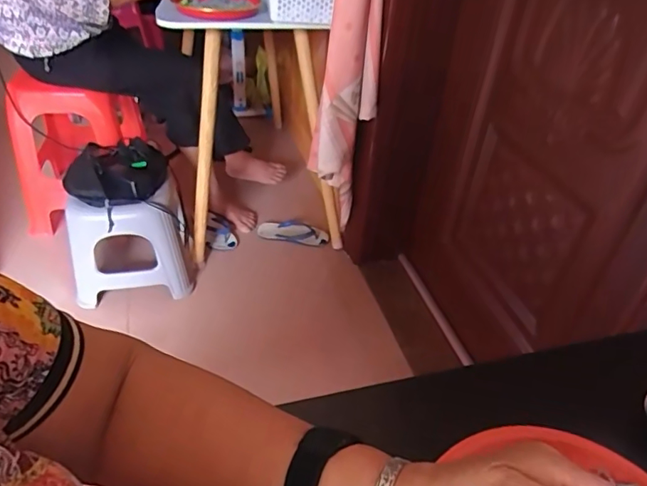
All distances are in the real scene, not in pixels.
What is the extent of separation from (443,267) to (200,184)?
79.6 cm

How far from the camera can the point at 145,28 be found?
2033mm

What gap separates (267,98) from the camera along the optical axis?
2.357 metres

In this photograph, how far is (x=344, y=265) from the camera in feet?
5.454

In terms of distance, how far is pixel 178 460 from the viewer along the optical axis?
30.1cm

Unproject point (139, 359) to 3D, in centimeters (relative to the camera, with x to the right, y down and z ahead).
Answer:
(-12.3, 7.8, 34.1)

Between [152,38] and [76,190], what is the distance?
107.4cm

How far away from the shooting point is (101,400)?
0.328m

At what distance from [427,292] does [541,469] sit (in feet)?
4.482

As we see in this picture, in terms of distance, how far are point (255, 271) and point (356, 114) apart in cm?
65.1

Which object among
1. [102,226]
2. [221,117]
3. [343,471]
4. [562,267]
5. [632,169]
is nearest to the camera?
[343,471]

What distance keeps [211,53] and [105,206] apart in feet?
1.620

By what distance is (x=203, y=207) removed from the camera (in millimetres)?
1588

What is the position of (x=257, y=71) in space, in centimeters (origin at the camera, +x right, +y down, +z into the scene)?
(-31.5, -82.1, 239.9)

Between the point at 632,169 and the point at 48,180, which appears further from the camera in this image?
the point at 48,180

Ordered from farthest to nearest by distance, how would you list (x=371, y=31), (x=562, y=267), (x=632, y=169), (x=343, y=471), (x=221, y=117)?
(x=221, y=117), (x=371, y=31), (x=562, y=267), (x=632, y=169), (x=343, y=471)

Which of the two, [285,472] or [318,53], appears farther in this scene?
[318,53]

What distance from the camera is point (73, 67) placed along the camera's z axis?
1400 mm

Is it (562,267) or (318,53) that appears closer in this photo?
(562,267)

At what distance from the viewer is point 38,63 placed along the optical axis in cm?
135.2

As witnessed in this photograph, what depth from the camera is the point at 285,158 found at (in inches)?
86.43

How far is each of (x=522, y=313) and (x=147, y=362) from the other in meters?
0.972

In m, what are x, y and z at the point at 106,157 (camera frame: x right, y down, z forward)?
(-0.584, -0.229, 1.369)
